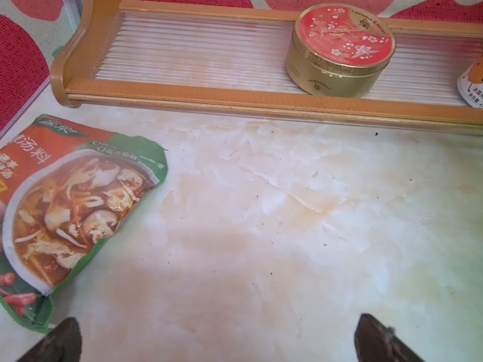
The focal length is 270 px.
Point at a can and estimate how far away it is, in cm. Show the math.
Pixel: (343, 42)
Edges: (291, 40), (387, 63)
Span in pixels = √((387 − 291)² + (63 − 40)²) = 99 px
Actual span ≈ 9.0 cm
Depth = focal length × actual span ÷ span in pixels = 270 × 9.0 ÷ 99 = 24.5 cm
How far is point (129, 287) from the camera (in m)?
0.165
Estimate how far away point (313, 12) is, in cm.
28.4
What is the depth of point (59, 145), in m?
0.194
